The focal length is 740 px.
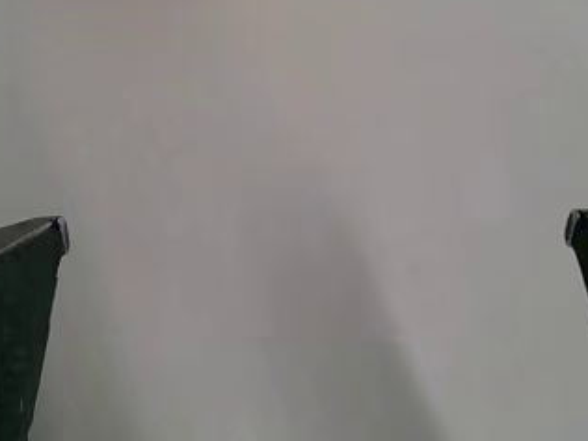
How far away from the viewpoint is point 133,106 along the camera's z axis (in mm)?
180

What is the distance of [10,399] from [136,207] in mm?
86

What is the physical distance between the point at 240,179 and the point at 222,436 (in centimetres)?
5.9

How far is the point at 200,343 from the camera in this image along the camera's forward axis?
14.8 centimetres

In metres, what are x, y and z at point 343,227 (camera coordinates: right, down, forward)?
(0.011, 0.001, 0.166)

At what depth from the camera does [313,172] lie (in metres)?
0.174

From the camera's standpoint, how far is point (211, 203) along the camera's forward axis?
0.166 metres

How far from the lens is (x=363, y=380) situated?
148 mm

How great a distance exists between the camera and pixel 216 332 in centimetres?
15.0

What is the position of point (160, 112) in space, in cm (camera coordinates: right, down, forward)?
(-3.3, -2.7, 18.0)

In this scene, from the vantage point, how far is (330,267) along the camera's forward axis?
0.160 meters

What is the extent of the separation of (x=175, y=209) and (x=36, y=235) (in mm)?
75

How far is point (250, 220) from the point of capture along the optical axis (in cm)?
16.5

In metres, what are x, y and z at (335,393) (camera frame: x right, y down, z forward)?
(0.008, 0.034, 0.146)

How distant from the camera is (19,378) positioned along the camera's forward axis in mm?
84

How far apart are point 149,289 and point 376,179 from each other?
0.192 ft
